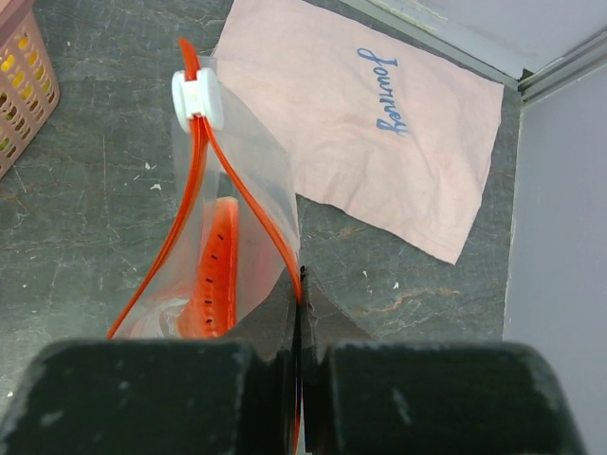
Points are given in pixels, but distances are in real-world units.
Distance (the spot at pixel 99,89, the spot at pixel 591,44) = 27 in.
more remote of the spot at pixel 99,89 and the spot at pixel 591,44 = The spot at pixel 591,44.
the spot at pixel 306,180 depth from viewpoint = 18 in.
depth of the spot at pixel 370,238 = 19 in.
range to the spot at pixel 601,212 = 19 in.
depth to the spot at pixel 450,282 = 20 in.
